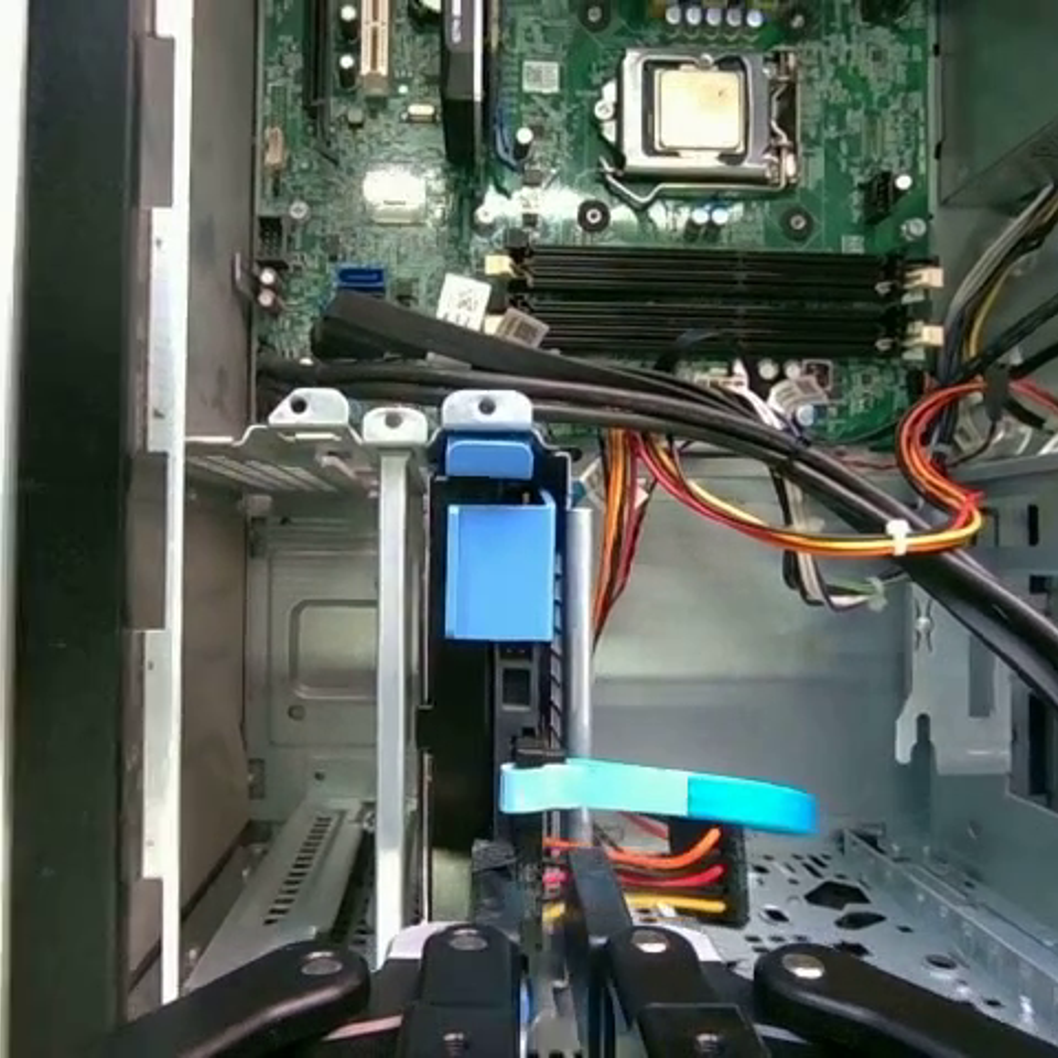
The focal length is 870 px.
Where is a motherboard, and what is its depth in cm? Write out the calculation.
Location: (638, 181)
Opposite edges: (258, 220), (929, 220)
Apparent span = 929 - 258 = 671 px
True span ≈ 24.3 cm
Distance = focal length · true span / apparent span = 870 · 24.3 / 671 = 31.5 cm
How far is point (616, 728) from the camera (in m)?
0.327
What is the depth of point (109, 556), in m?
0.149
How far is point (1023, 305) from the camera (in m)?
0.327
